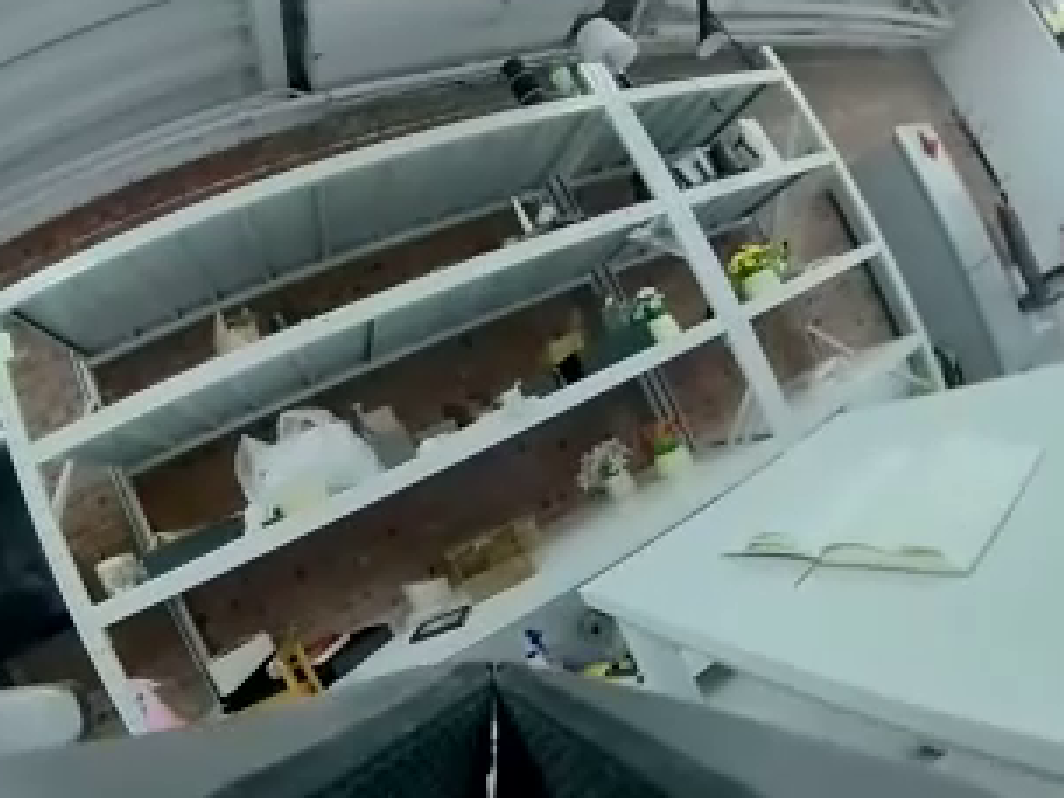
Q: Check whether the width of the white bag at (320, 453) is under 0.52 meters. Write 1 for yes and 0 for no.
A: 1
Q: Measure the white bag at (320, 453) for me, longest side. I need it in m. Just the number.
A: 0.310
